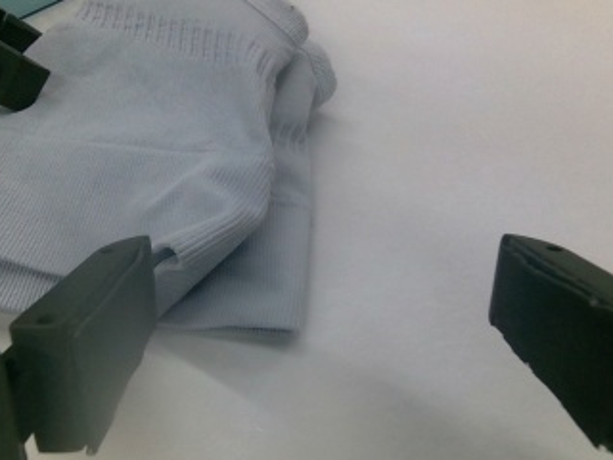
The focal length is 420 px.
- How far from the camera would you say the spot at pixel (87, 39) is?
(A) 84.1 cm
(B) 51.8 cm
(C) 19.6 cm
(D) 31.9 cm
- C
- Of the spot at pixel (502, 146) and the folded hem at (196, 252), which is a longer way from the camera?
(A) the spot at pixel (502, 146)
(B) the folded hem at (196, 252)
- A
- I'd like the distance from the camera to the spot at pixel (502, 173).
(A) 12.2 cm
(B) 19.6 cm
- B
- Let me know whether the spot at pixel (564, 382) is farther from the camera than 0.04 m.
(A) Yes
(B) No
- A
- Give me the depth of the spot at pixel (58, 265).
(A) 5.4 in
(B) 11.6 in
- A
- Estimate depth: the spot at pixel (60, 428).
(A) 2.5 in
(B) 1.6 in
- A
